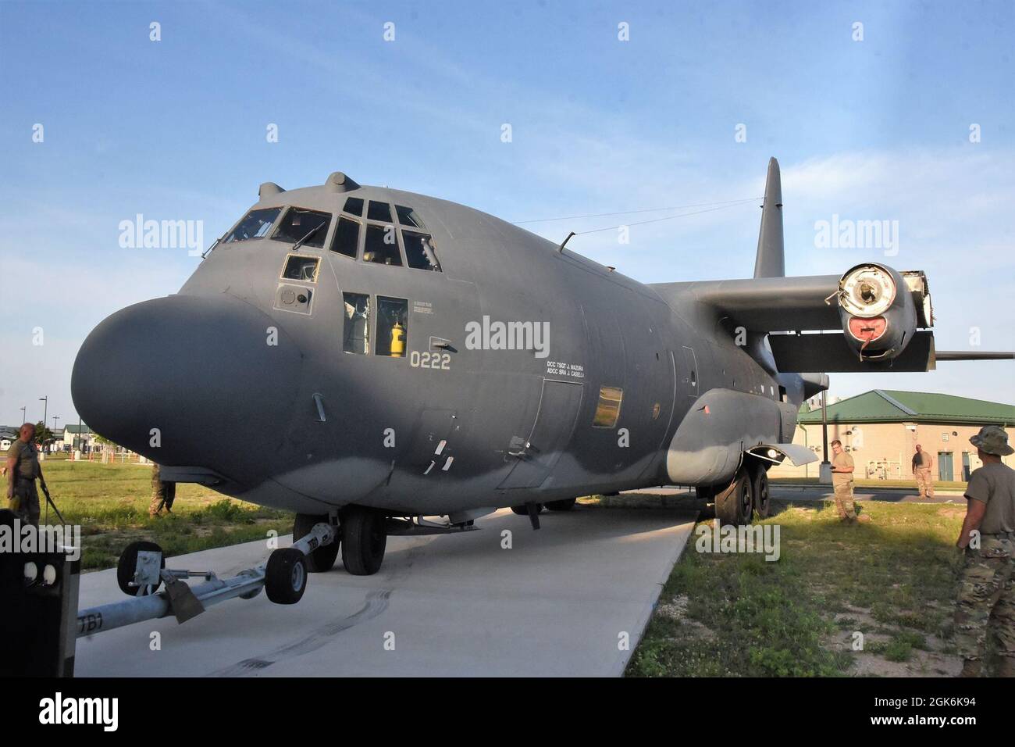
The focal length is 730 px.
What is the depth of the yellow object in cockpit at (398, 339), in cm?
626.2
